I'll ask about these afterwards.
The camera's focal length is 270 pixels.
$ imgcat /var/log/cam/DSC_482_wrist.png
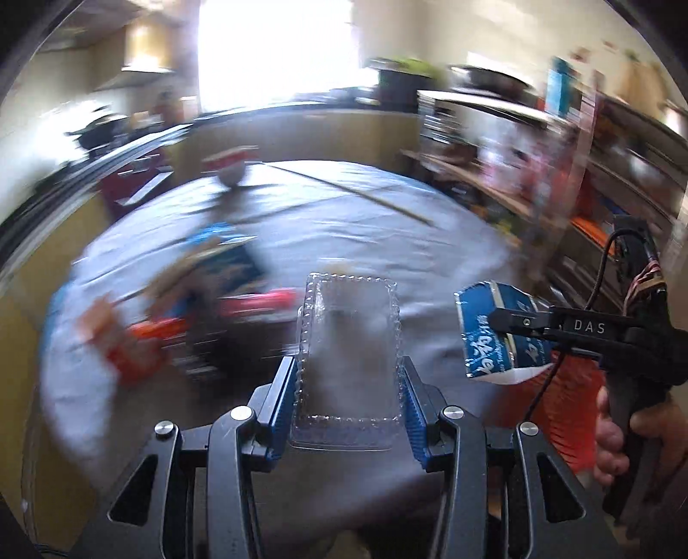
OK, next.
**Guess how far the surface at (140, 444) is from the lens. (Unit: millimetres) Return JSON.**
{"answer_mm": 151}

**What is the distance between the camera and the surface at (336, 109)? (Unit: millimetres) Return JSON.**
{"answer_mm": 1280}

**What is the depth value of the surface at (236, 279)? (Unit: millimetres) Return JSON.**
{"answer_mm": 242}

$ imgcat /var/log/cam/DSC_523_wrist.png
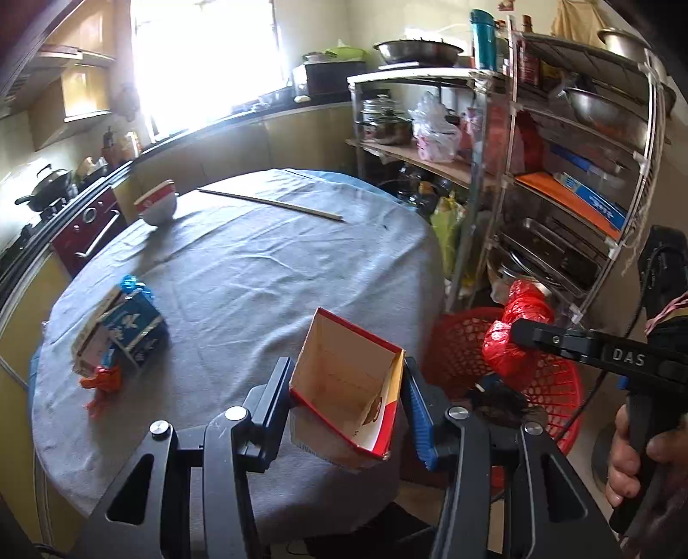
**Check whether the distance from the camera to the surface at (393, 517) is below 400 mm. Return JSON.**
{"answer": true}

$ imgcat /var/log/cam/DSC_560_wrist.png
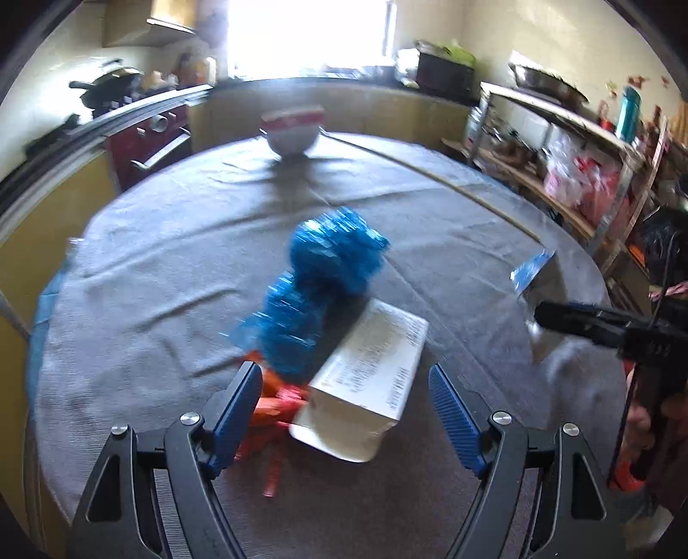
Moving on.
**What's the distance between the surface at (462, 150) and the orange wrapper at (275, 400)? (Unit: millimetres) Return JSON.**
{"answer_mm": 1483}

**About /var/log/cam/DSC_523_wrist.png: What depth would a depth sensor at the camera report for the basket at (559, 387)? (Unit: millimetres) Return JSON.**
{"answer_mm": 253}

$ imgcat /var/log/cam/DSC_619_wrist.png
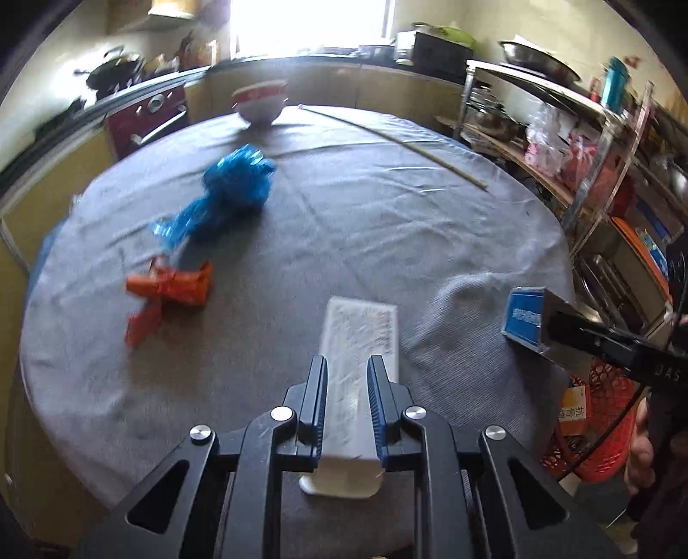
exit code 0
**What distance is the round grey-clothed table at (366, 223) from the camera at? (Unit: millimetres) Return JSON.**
{"answer_mm": 256}

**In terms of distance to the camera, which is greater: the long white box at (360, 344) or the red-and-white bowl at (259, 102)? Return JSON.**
{"answer": "red-and-white bowl"}

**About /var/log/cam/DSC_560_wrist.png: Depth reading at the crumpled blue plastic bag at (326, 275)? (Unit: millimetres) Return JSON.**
{"answer_mm": 185}

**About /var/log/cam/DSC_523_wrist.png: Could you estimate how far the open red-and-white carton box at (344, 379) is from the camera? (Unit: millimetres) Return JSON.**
{"answer_mm": 126}

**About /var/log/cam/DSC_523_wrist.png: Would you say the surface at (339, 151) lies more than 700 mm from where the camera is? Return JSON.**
{"answer": true}

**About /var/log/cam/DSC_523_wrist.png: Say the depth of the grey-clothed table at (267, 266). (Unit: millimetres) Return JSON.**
{"answer_mm": 353}

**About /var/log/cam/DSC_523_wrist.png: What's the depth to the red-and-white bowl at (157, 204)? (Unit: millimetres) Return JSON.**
{"answer_mm": 474}

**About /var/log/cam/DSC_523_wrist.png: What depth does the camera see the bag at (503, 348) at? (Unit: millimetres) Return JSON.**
{"answer_mm": 158}

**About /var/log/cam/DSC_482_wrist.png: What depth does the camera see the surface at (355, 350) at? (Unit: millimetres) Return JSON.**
{"answer_mm": 108}

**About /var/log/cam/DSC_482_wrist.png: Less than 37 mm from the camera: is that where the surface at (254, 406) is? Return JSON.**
{"answer": false}

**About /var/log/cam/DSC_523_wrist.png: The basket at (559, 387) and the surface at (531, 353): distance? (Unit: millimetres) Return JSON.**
{"answer_mm": 213}

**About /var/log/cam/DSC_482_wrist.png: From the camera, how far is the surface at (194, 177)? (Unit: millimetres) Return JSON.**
{"answer_mm": 1300}

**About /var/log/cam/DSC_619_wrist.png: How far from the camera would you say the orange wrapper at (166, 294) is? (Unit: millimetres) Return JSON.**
{"answer_mm": 161}

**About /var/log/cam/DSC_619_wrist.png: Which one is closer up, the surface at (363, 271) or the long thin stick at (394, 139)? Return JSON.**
{"answer": "surface at (363, 271)"}

